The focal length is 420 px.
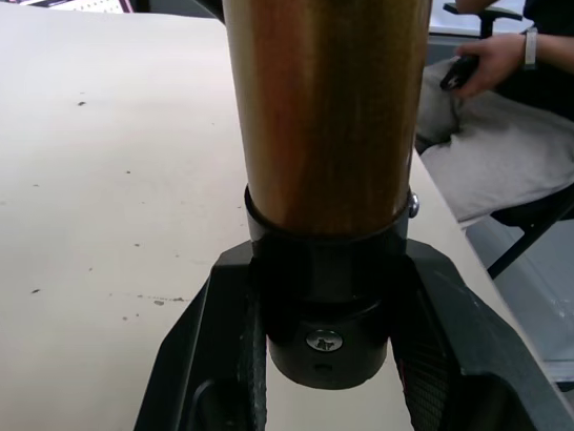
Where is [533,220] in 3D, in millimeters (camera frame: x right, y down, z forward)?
(499, 9, 839)

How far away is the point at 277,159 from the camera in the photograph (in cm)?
6.2

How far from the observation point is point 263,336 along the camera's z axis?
0.270ft

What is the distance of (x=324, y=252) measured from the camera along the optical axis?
0.068 m

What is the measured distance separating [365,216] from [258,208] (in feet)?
0.060

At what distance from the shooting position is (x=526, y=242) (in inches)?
33.84

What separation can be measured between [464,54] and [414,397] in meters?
0.831

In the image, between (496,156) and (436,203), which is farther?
(496,156)

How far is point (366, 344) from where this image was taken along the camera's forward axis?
82 mm

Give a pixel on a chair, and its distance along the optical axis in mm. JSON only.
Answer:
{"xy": [569, 199], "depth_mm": 801}

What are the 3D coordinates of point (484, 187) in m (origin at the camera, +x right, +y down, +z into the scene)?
(0.376, -0.054, 0.793)

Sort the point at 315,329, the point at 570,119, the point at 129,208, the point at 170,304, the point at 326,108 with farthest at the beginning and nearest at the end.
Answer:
the point at 570,119 > the point at 129,208 > the point at 170,304 > the point at 315,329 > the point at 326,108

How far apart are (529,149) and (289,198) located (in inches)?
34.23

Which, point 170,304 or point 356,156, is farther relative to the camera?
point 170,304

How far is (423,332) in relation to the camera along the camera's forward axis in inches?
2.68

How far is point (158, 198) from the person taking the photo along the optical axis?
0.228 meters

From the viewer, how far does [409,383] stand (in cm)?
7.7
